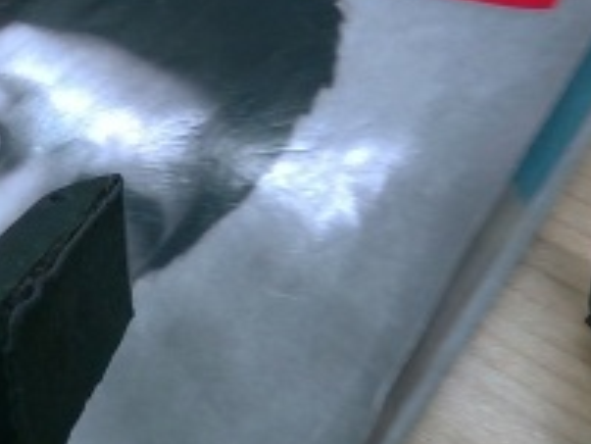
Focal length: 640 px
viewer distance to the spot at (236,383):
0.105 meters
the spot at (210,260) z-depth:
0.113 meters
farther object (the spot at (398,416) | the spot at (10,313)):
the spot at (398,416)
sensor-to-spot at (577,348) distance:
0.107 meters
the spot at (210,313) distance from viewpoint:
0.110 meters
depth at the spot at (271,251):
0.112 meters
